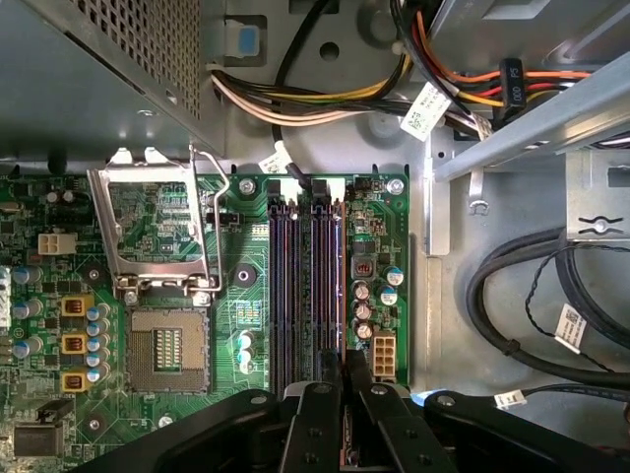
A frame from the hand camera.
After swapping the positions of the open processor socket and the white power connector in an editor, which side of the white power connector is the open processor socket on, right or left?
Right
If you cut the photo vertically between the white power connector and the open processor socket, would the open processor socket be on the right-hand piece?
No
